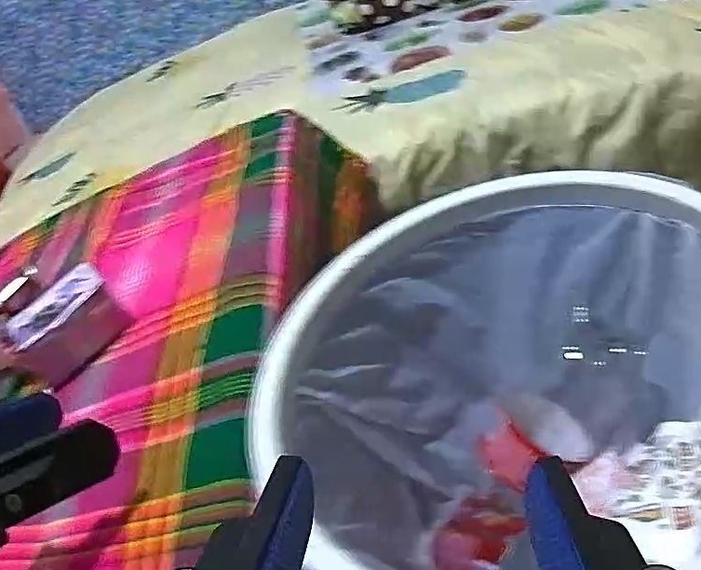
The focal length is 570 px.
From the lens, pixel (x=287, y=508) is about 10 centimetres away.
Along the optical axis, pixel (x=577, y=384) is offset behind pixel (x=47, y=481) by 18 centimetres.
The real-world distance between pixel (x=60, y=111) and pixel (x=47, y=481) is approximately 166 centimetres.
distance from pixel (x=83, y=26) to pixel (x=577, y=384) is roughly 156 centimetres
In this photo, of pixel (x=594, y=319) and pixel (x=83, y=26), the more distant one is pixel (x=83, y=26).
